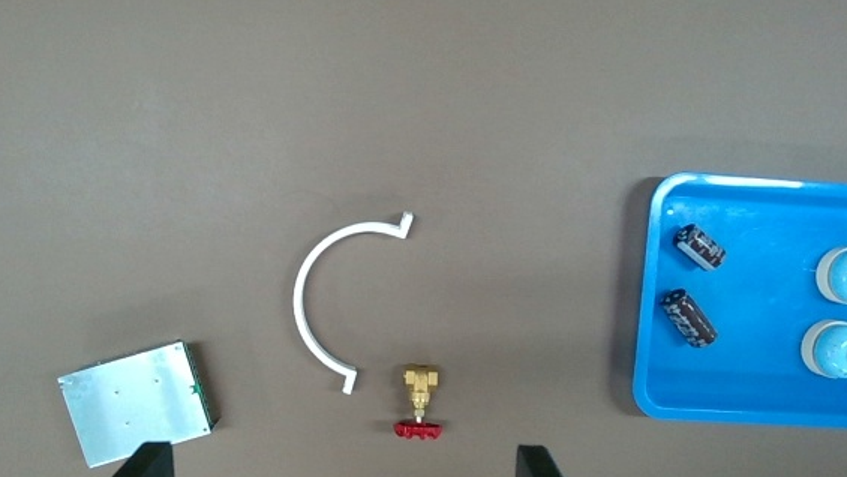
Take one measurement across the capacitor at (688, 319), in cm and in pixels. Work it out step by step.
Actual size ≈ 7.2 cm
Edge pixels: (667, 291), (708, 346)
Size in pixels = √((708 - 667)² + (346 - 291)²) = 69 px
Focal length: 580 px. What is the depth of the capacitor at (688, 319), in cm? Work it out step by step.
Depth = focal length · actual size / size in pixels = 580 · 7.2 / 69 = 60.5 cm
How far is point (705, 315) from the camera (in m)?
0.642
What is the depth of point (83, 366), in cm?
61.2
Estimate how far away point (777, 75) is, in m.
0.630
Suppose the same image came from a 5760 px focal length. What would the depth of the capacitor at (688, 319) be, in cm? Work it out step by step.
Depth = focal length · actual size / size in pixels = 5760 · 7.2 / 69 = 601.0 cm
